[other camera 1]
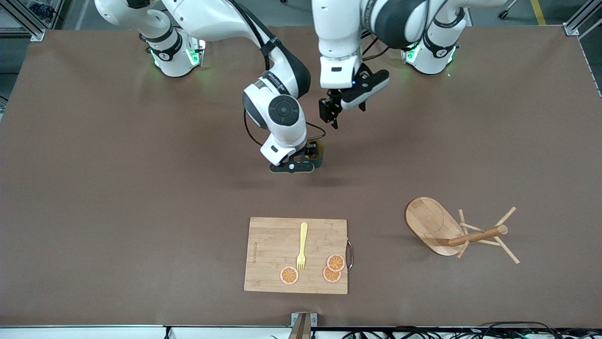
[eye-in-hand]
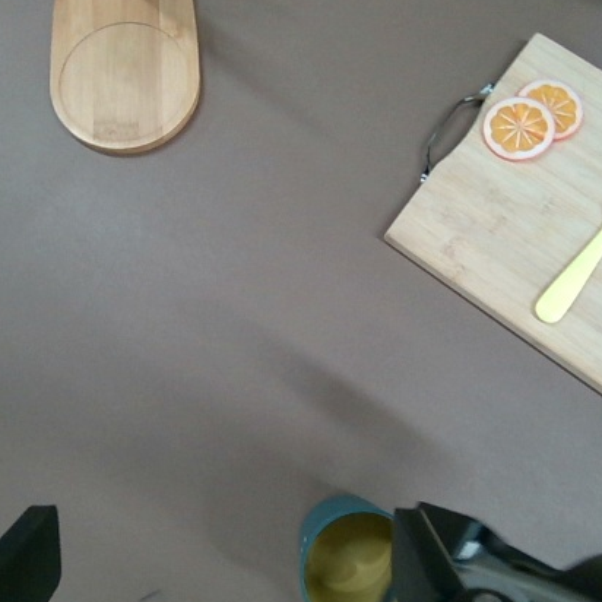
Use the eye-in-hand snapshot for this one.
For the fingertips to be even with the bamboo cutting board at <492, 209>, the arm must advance 0.33 m.
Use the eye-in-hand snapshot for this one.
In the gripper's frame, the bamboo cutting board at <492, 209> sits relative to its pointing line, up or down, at 0.13 m up.
